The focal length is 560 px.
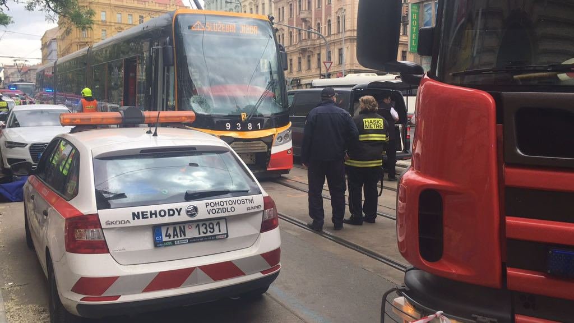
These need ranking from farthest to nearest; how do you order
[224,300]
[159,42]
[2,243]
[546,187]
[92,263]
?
1. [159,42]
2. [2,243]
3. [224,300]
4. [92,263]
5. [546,187]

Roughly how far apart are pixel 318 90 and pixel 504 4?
12.1 m

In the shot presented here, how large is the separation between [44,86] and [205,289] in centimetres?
3450

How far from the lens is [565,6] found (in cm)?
247

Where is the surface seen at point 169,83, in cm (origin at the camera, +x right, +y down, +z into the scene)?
(-240, -160, 1146)

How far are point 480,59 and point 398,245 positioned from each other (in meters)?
1.02

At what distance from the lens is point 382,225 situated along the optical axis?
7992 mm

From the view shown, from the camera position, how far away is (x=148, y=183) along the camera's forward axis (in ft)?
13.6

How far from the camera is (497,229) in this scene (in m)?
2.45

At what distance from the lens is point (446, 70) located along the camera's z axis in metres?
2.80

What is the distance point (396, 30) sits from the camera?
118 inches

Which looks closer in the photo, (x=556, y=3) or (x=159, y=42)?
(x=556, y=3)

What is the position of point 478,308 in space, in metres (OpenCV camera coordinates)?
(0.86, 0.66, 2.53)

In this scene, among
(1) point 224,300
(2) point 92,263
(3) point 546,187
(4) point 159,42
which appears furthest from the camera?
(4) point 159,42

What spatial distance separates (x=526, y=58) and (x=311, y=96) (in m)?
12.2

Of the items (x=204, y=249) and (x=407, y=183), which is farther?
(x=204, y=249)

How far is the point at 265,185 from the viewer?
1155 centimetres

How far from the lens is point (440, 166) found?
263 centimetres

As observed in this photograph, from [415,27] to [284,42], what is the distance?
40.7 meters

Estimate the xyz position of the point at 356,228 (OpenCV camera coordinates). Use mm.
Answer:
(967, 929, 7789)

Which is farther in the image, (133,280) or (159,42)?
(159,42)

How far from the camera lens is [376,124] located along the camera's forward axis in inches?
302

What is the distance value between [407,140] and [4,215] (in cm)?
880
